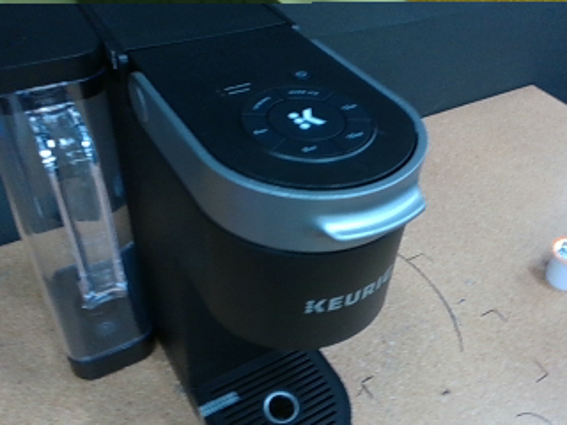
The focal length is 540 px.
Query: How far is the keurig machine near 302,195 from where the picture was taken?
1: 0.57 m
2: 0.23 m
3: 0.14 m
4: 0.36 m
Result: 2
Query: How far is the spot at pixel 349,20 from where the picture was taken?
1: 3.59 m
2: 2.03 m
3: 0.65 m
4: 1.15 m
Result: 3
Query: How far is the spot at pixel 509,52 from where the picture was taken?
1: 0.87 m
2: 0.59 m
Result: 1
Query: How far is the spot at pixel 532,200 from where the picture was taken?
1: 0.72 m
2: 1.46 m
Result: 1
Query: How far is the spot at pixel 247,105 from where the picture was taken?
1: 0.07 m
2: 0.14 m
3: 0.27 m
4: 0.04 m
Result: 3
